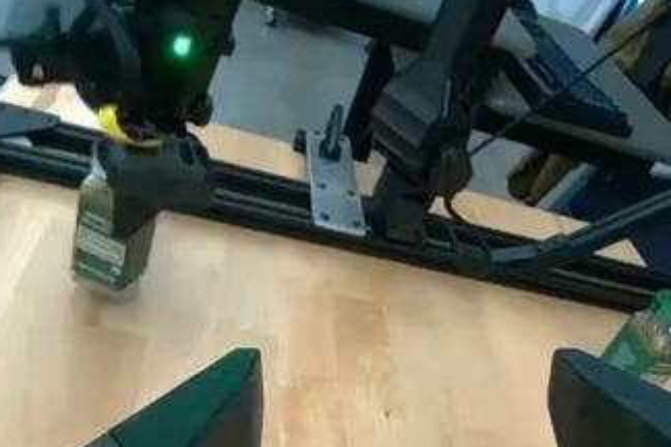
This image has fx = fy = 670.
1. How far in front of the end effector tip, along its axis, is the green-lid jar at pixel (110, 232)? (in inches)
13.3 inches.
2. Say whether the arm needs to shift left or right to align with the green-lid jar at pixel (110, 232).
Left.
